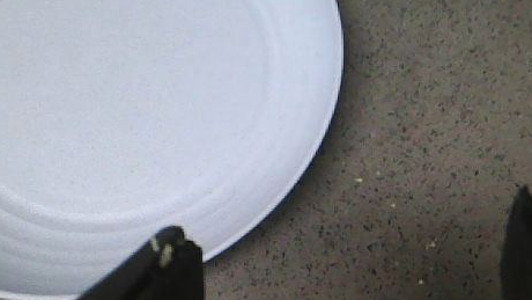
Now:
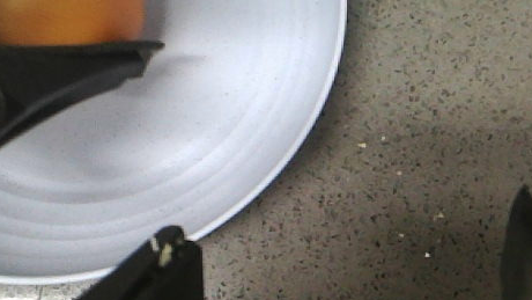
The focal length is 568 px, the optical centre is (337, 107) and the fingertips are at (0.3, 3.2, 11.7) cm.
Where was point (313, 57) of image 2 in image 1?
[313, 101]
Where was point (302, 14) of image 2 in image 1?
[303, 64]
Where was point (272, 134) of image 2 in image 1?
[275, 169]
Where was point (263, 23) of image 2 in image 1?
[268, 72]
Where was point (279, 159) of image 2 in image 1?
[282, 188]
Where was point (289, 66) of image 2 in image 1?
[291, 109]
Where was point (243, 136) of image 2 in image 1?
[249, 170]
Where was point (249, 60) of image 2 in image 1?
[255, 104]
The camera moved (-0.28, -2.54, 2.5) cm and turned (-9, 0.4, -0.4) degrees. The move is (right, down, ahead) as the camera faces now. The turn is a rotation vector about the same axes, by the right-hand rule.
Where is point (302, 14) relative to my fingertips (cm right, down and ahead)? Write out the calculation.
Match in image 1: (303, 64)
Lens distortion: small
Without the rotation = (303, 64) rotated by (9, -0.4, 0.4) degrees = (299, -28)
Disparity in y = -28 - 14 = -42 px
Pixels from centre = -28 - 107 = -135 px
Depth = (focal length * move down - pixels from centre * move ahead) / disparity = (568 * (-2.54) - (-135) * 2.5) / (-42) = (-1442.72 - (-337.5)) / (-42) = -1105.22 / (-42) = 26.3 cm
Right of the camera = (x - centre x) * depth / focal length = (302 - 337) * 26.3 / 568 = -1.6 cm
Down from the camera = (y - centre y) * depth / focal length = (14 - 107) * 26.3 / 568 = -4.3 cm
Offset = (right, down, depth) - fingertips = (-1.6, -4.3, 26.3) - (0.3, 3.2, 11.7) = (-1.9, -7.5, 14.6) cm
Between the fingers? no
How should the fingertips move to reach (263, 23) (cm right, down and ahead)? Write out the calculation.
Match in image 1: (268, 72)
Lens distortion: small
Without the rotation = (268, 72) rotated by (9, -0.4, 0.4) degrees = (263, -20)
Disparity in y = -20 - 23 = -43 px
Pixels from centre = -20 - 107 = -127 px
Depth = (focal length * move down - pixels from centre * move ahead) / disparity = (568 * (-2.54) - (-127) * 2.5) / (-43) = (-1442.72 - (-317.5)) / (-43) = -1125.22 / (-43) = 26.2 cm
Right of the camera = (x - centre x) * depth / focal length = (263 - 337) * 26.2 / 568 = -3.4 cm
Down from the camera = (y - centre y) * depth / focal length = (23 - 107) * 26.2 / 568 = -3.9 cm
Offset = (right, down, depth) - fingertips = (-3.4, -3.9, 26.2) - (0.3, 3.2, 11.7) = (-3.7, -7.1, 14.5) cm
Between the fingers? no
